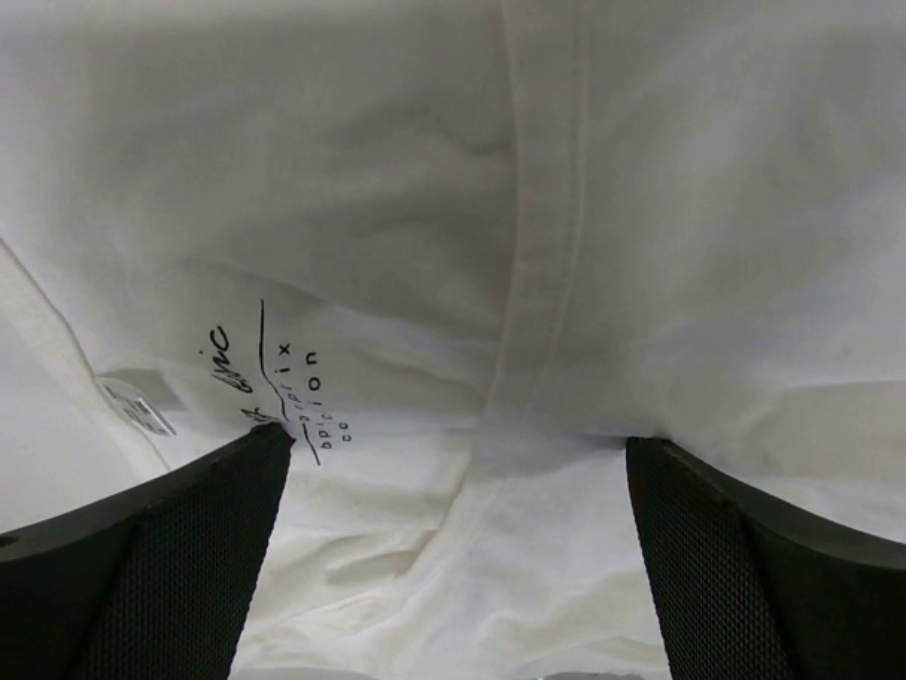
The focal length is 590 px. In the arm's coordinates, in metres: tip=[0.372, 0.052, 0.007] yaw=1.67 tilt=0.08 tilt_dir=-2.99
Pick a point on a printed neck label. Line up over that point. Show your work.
Printed neck label: pixel (261, 381)
Going straight down, the gripper lands at: (453, 428)
Offset right in the image ~ -0.041 m
Offset up in the image ~ 0.027 m
Image right, in the arm's axes = (cos(yaw), sin(yaw)) = (cos(1.67), sin(1.67)) = (-0.099, 0.995)
Image up, in the arm's axes = (-sin(yaw), cos(yaw)) = (-0.995, -0.099)
Move = offset right * image right + offset up * image up = -0.041 * (-0.099, 0.995) + 0.027 * (-0.995, -0.099) = (-0.023, -0.043) m
Goal = tip + move = (0.372, 0.052) + (-0.023, -0.043) = (0.349, 0.009) m
Length of the move = sqrt((-0.023)**2 + (-0.043)**2) = 0.049 m
Lined up before moving (within 0.02 m)? 0.049 >= 0.02, so no
